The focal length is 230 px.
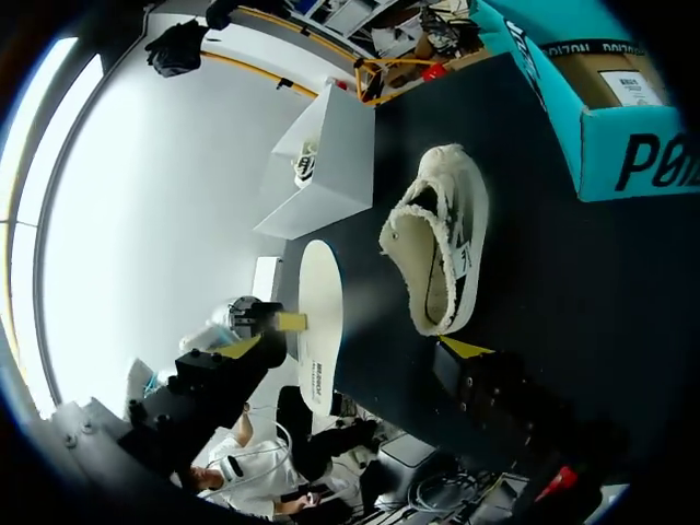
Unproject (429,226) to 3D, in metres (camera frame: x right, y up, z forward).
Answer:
(0.097, 0.043, 0.278)

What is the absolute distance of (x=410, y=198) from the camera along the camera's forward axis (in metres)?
0.266

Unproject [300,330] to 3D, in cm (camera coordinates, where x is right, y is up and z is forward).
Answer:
(-6.8, -9.2, 28.6)

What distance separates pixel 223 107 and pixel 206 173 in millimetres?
556

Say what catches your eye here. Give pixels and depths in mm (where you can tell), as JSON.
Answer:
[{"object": "insole", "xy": [318, 317], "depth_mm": 264}, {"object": "shoebox", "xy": [329, 164], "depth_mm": 389}, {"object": "cream shoe", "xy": [438, 257]}]

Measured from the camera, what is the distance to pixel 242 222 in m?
1.415

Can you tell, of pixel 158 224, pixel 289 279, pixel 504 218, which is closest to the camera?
pixel 504 218

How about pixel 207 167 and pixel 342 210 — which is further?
pixel 207 167

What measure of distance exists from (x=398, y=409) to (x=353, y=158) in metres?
0.468

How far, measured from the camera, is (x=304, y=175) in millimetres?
608

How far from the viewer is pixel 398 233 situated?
0.873 ft

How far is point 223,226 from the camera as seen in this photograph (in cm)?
133.7

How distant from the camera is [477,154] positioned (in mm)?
280

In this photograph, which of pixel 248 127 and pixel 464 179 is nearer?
pixel 464 179

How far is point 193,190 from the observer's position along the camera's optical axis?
1.189 m

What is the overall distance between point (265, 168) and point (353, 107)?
1.247m

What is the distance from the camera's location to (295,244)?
2.288 feet

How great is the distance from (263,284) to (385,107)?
3.853 feet
